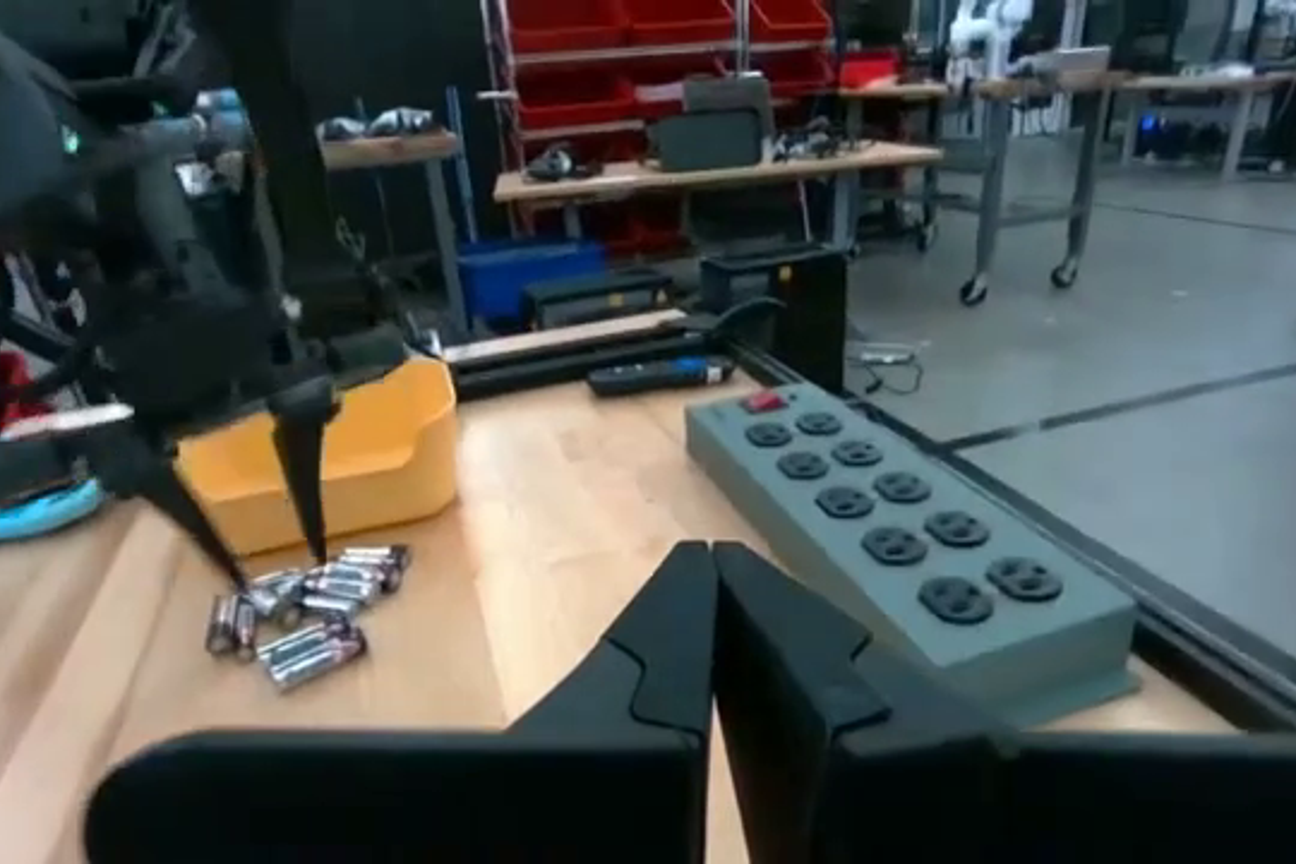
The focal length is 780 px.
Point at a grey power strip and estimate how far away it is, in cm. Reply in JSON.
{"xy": [961, 586], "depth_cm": 36.8}
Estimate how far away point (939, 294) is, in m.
3.593
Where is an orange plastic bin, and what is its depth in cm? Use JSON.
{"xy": [390, 440], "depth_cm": 64.1}
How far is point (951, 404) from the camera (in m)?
2.539
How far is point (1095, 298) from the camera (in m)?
3.356
